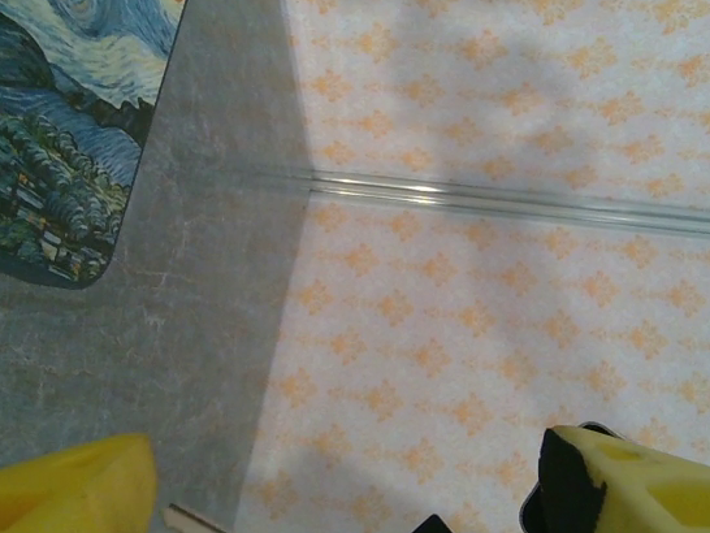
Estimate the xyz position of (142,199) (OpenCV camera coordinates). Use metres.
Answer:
(-0.128, -0.040, 0.305)

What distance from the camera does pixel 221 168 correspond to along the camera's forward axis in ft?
1.41

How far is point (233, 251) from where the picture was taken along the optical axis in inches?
18.94

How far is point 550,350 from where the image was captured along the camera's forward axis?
2.454ft

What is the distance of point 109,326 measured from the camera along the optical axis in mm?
286

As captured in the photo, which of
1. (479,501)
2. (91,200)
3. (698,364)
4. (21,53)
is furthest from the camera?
(698,364)

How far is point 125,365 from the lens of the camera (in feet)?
1.02

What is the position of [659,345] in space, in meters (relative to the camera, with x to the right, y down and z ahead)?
(0.442, 0.114, 0.744)

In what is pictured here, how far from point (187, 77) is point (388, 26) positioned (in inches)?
12.66

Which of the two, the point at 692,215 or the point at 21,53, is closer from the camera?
the point at 21,53

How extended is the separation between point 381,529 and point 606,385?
0.37 m

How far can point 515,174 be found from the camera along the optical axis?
0.79m

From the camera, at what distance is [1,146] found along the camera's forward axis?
0.10m

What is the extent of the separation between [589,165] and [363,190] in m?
0.34

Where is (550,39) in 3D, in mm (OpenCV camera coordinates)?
(219, -254, 572)

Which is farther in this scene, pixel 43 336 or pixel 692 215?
pixel 692 215

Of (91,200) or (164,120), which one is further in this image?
(164,120)

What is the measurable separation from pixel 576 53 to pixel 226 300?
1.565 feet

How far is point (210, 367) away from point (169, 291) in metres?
0.12

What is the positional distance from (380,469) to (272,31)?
553 mm

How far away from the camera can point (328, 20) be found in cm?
58.8

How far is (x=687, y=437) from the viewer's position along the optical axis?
2.265 feet

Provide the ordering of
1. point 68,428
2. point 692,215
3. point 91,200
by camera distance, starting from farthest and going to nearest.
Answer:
point 692,215 > point 68,428 > point 91,200
